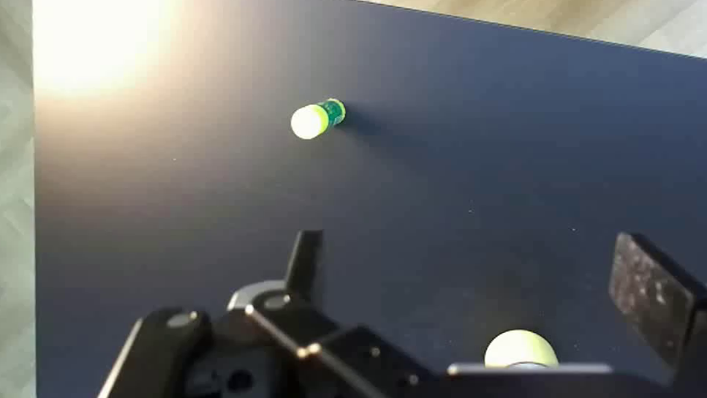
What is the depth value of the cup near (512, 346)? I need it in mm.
The distance between the lens and the cup near (512, 346) is 624 millimetres.
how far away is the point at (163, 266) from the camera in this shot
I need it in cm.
From the lens, the point at (163, 266) is about 75.0 centimetres away.
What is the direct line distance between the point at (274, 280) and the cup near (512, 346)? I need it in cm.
The straight-line distance between the point at (274, 280) and the cup near (512, 346) is 31.3 centimetres.
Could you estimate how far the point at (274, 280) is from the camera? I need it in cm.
Looking through the camera, the point at (274, 280) is about 72.2 centimetres away.
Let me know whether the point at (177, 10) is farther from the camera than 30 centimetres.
yes
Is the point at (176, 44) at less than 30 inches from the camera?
yes
